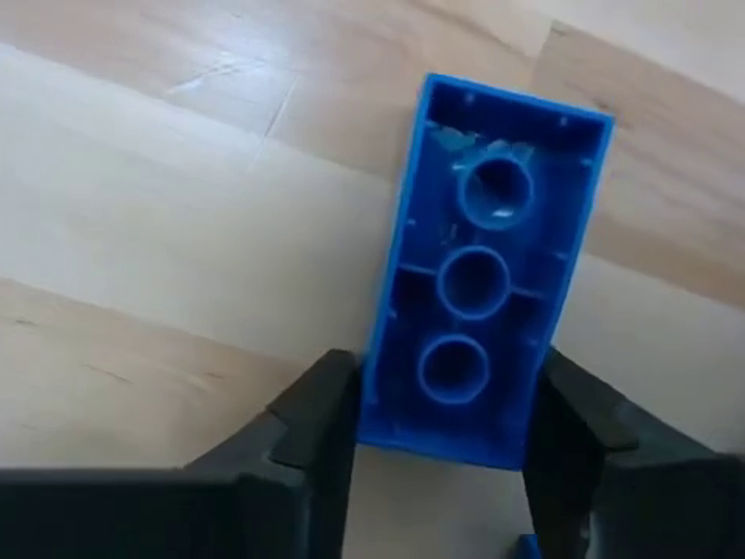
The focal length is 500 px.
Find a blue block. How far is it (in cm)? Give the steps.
Pixel: (495, 274)
Endpoints: (432, 455), (521, 95)
Apparent size = √((521 − 432)² + (455 − 95)²) = 371 px
Actual size ≈ 6.1 cm
Distance from the camera = focal length × actual size ÷ apparent size = 500 × 6.1 ÷ 371 = 8.2 cm
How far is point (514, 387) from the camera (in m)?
0.086
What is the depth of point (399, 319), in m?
0.088
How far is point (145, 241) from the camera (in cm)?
9.5
